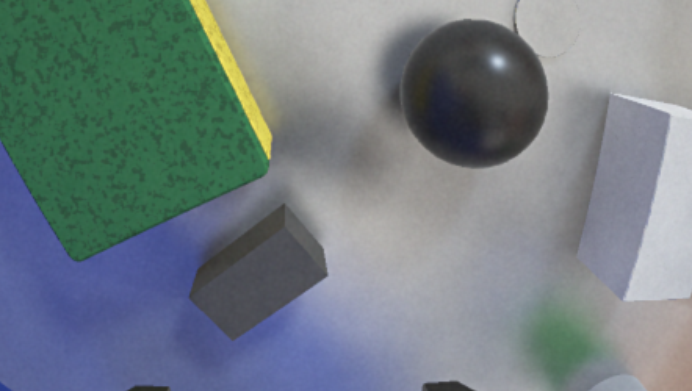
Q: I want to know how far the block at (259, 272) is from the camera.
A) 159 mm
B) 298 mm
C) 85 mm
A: A
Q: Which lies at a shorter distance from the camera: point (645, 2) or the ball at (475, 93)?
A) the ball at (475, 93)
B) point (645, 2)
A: A
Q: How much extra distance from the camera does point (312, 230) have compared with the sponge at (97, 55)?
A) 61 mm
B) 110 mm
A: A
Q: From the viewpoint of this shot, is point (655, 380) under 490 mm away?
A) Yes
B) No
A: A
